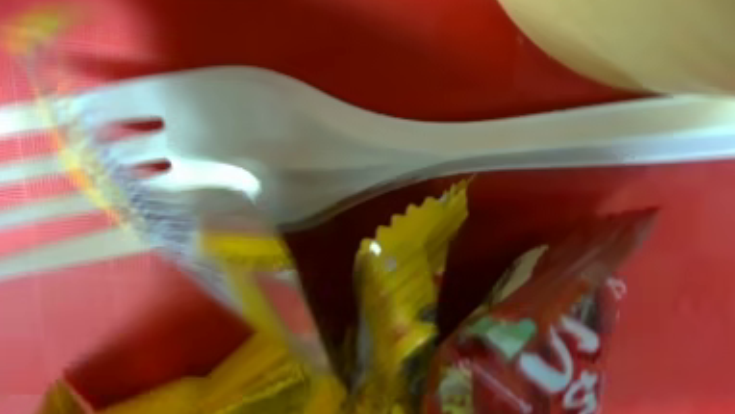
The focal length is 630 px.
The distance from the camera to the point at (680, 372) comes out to 11.9 cm.
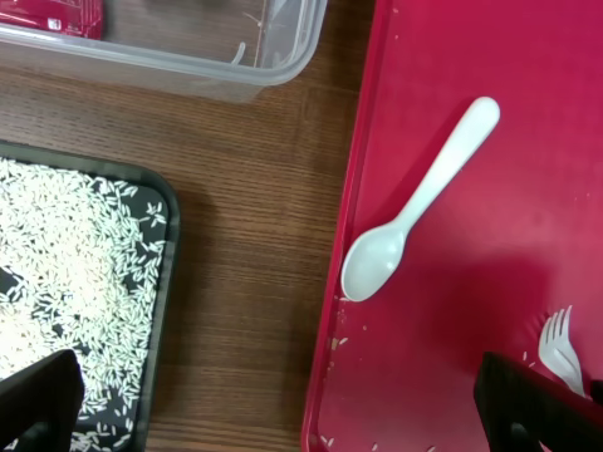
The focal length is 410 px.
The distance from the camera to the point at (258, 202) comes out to 25.2 cm.
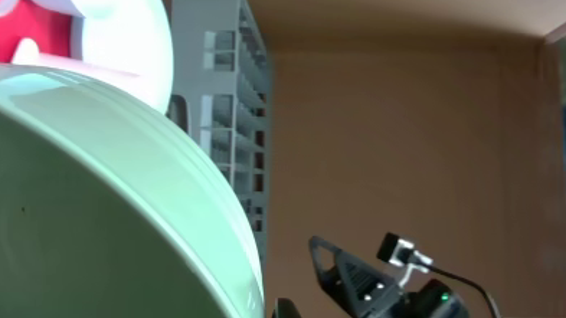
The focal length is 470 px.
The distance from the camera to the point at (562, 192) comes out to 108.7 cm.
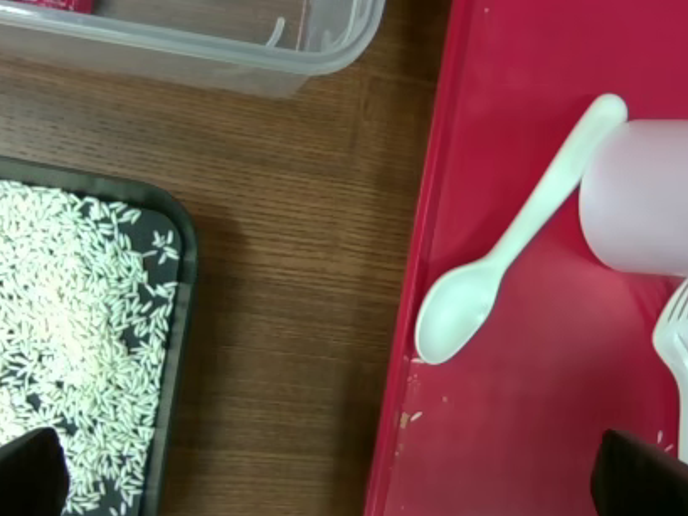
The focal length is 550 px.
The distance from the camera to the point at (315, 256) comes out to 25.5 cm.
